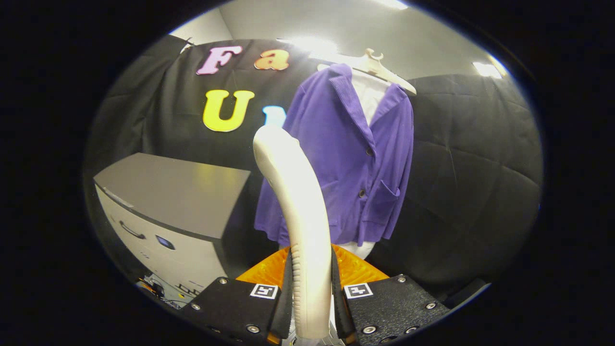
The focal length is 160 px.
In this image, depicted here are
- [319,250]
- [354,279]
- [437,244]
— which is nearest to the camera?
[354,279]

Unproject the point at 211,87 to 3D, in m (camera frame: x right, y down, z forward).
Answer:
(-0.610, -0.640, 0.643)

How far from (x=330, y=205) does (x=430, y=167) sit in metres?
0.666

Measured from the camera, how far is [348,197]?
349 millimetres

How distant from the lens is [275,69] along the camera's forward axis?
0.730 metres

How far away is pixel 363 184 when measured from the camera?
34.1cm

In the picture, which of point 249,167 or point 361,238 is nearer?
point 361,238

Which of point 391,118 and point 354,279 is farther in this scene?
point 391,118

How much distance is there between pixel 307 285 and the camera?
8.5cm

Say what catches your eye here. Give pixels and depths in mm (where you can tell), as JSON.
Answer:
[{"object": "purple jacket", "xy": [351, 158], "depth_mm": 346}, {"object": "pale hanger", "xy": [379, 65]}, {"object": "grey-topped white cabinet", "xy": [173, 211]}, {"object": "cream garment steamer", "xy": [298, 211], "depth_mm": 114}]

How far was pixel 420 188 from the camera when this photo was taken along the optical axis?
0.696 meters

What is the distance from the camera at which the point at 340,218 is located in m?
0.360

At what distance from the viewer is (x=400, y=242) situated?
717 millimetres

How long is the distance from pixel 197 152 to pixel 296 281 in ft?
3.208

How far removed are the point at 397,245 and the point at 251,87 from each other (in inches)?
53.48

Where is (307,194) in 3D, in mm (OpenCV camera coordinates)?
(-3, 13, 118)

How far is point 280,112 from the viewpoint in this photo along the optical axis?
823mm

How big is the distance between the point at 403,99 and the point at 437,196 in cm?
55.5
